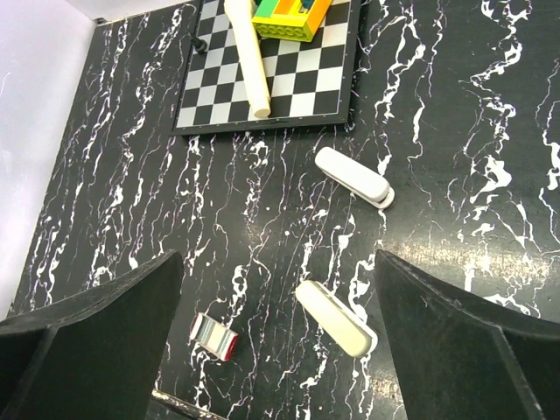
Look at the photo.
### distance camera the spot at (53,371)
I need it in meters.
It's about 0.066 meters away.

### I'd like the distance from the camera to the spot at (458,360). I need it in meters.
0.080 meters from the camera.

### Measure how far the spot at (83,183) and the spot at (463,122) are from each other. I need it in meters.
0.689 meters or so.

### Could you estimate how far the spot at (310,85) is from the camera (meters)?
The camera is 0.489 meters from the spot at (310,85).

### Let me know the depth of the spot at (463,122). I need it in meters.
0.407 meters, roughly.

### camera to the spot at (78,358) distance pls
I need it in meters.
Roughly 0.074 meters.

